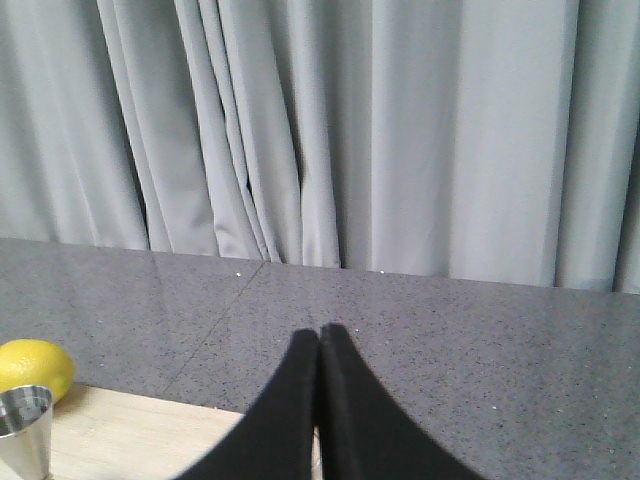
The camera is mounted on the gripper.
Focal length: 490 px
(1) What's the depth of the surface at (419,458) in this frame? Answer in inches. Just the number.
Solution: 2.6
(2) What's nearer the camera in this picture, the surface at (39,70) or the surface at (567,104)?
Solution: surface at (567,104)
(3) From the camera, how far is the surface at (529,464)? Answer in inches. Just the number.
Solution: 16.3
